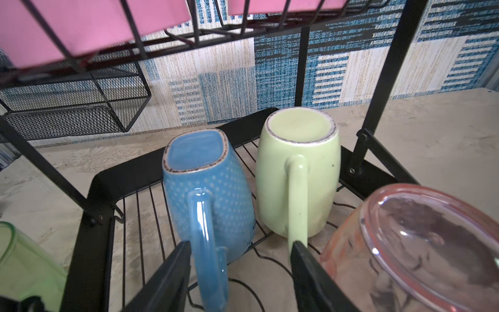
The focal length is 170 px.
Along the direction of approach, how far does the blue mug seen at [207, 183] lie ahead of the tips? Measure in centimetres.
3.5
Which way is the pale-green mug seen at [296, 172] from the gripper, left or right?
right
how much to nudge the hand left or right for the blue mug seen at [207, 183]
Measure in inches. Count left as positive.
+0.9
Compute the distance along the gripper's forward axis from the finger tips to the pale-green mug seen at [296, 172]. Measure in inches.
1.8
